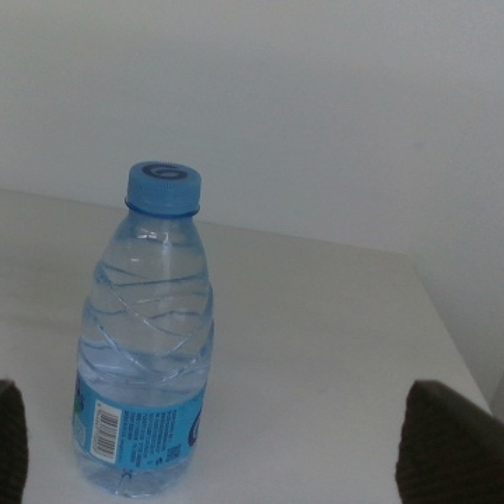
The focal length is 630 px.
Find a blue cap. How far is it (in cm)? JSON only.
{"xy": [164, 182], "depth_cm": 26.6}
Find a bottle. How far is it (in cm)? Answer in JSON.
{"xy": [146, 340], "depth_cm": 27.6}
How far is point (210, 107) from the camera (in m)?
0.612
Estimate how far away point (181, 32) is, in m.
0.586
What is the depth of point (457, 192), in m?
0.628
